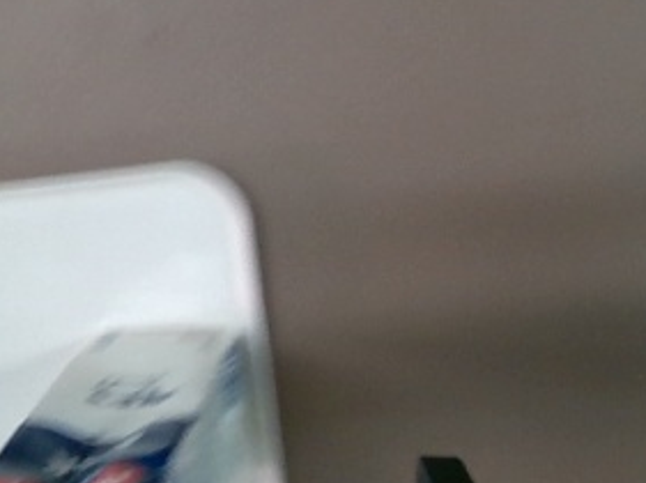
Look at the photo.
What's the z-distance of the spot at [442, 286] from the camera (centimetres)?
Estimated at 42 centimetres.
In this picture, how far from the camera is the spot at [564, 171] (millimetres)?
About 412 millimetres from the camera.
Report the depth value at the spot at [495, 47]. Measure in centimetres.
40 centimetres.
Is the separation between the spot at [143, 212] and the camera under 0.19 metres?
no
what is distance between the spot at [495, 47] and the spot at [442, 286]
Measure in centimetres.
11 centimetres
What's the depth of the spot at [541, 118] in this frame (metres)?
Somewhere near 0.41 metres.
